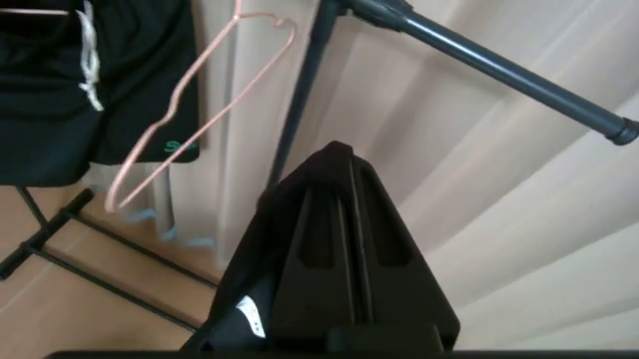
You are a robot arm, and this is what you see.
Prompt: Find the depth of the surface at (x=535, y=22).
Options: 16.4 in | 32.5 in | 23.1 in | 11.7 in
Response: 16.4 in

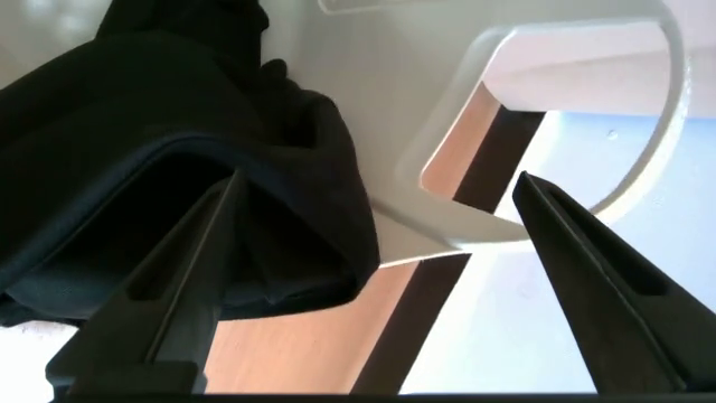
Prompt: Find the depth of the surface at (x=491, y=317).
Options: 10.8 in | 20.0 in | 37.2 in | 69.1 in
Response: 20.0 in

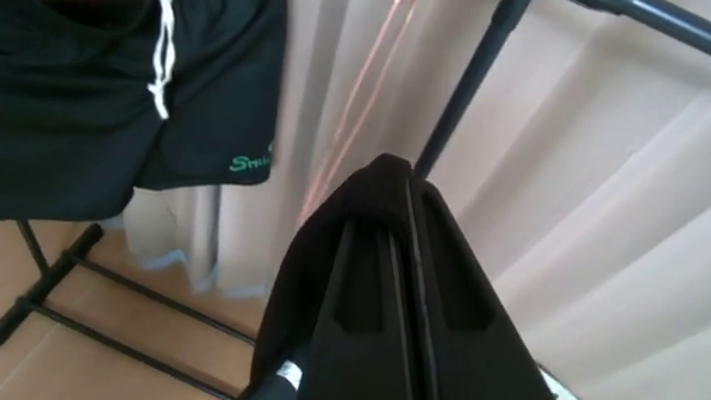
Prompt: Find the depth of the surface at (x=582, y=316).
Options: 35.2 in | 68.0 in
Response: 35.2 in

